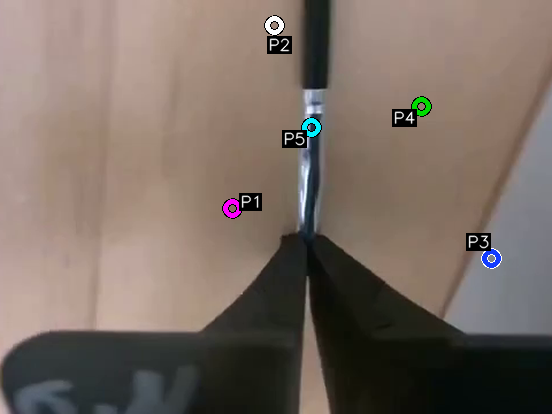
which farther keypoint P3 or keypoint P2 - keypoint P3
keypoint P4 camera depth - 9.6 centimetres
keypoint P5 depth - 9.4 centimetres
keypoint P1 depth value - 10.2 centimetres
